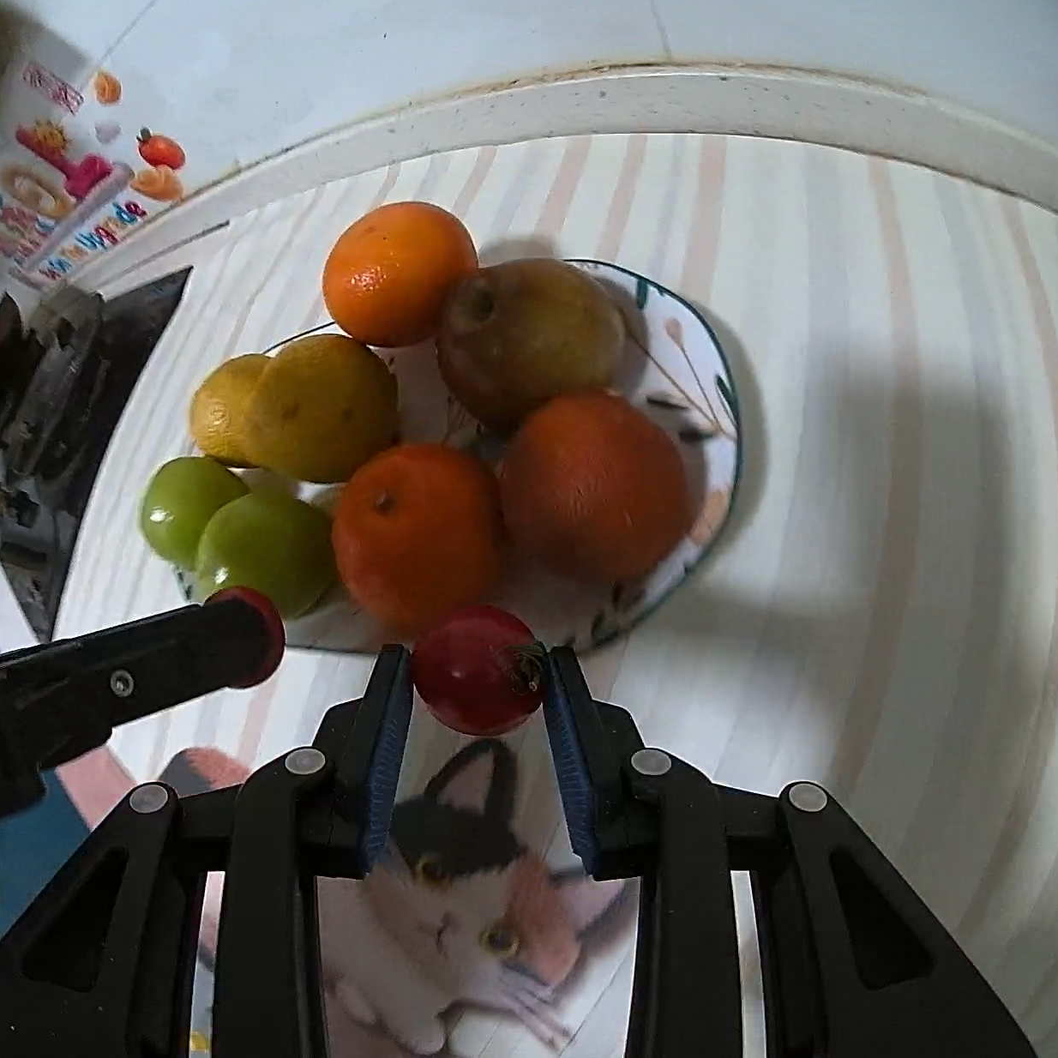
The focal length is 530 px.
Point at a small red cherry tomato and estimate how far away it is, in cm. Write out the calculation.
Pixel: (477, 669)
Endpoints: (443, 621), (520, 724)
Span in pixels = sqrt((520 - 443)^2 + (724 - 621)^2) = 129 px
Actual span ≈ 2.9 cm
Depth = focal length * actual span / span in pixels = 530 * 2.9 / 129 = 11.9 cm
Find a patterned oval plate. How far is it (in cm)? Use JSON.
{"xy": [672, 370], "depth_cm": 17.5}
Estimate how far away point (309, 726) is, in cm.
21.9
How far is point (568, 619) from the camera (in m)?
0.167
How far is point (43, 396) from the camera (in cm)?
49.9
